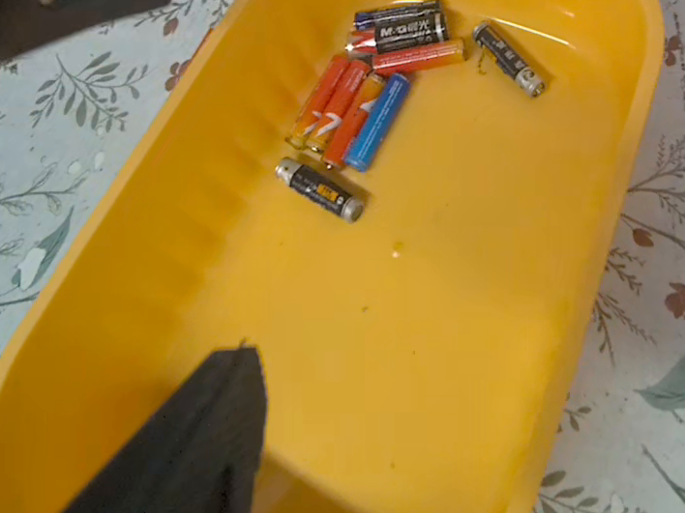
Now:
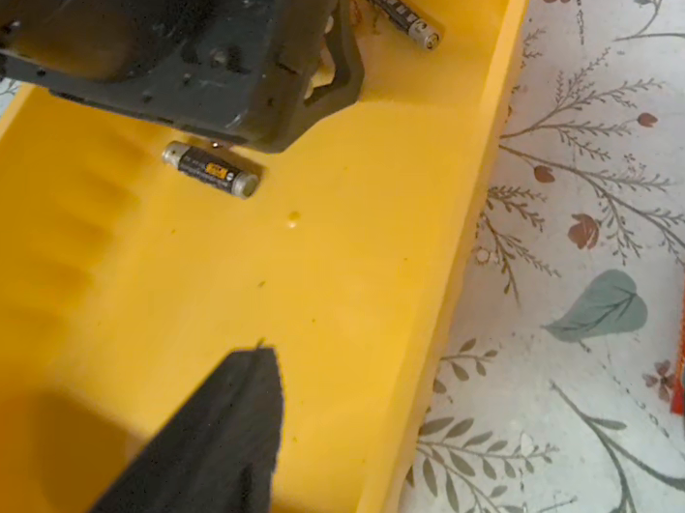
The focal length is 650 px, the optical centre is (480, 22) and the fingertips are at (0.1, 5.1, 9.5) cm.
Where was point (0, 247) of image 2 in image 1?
[136, 247]
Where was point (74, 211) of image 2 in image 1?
[194, 213]
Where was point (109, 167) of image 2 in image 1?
[227, 175]
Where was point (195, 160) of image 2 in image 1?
[306, 178]
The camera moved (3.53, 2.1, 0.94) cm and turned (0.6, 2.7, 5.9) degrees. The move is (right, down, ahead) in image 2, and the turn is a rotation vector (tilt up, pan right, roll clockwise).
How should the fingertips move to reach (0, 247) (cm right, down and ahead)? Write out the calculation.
In image 1: (136, 247)
Lens distortion: small
Corrected for the turn = (136, 247) rotated by (-0.6, -2.7, -5.9) degrees = (121, 297)
Shift in x = 121 - 0 = 121 px
Pixels from centre = 121 - 480 = -359 px
Depth = (focal length * move right - pixels from centre * move ahead) / shift = (650 * 3.53 - (-359) * 0.94) / 121 = (2294.5 - (-337.46)) / 121 = 2631.96 / 121 = 21.8 cm
Right of the camera ~ -16.2 cm
Down from the camera ~ 7.1 cm
Offset = (right, down, depth) - fingertips = (-16.2, 7.1, 21.8) - (0.1, 5.1, 9.5) = (-16.3, 2.0, 12.3) cm
Would the fingertips close on that exact spot? no
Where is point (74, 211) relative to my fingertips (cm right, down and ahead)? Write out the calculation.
In image 1: (194, 213)
Lens distortion: small
Corrected for the turn = (194, 213) rotated by (-0.6, -2.7, -5.9) degrees = (178, 255)
Shift in x = 178 - 74 = 104 px
Pixels from centre = 178 - 480 = -302 px
Depth = (focal length * move right - pixels from centre * move ahead) / shift = (650 * 3.53 - (-302) * 0.94) / 104 = (2294.5 - (-283.88)) / 104 = 2578.38 / 104 = 24.8 cm
Right of the camera ~ -15.6 cm
Down from the camera ~ 6.7 cm
Offset = (right, down, depth) - fingertips = (-15.6, 6.7, 24.8) - (0.1, 5.1, 9.5) = (-15.7, 1.6, 15.3) cm
Would the fingertips close on that exact spot? no
